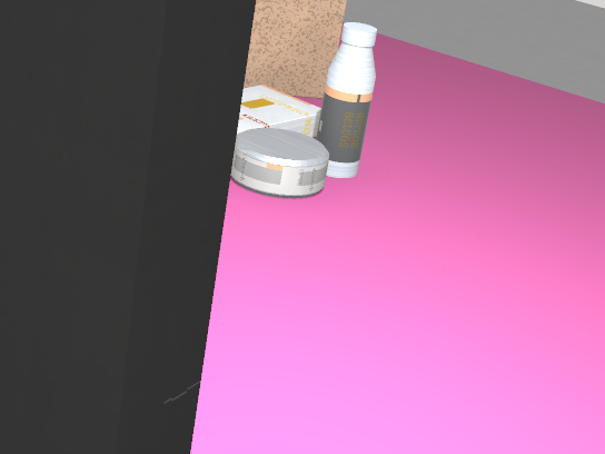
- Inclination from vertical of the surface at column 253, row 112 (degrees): 90
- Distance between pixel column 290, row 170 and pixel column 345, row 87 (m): 0.100
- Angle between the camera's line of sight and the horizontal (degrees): 23
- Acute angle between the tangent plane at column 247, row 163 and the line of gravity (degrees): 1
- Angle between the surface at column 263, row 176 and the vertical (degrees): 0
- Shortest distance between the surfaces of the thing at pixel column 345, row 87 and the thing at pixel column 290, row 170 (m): 0.010
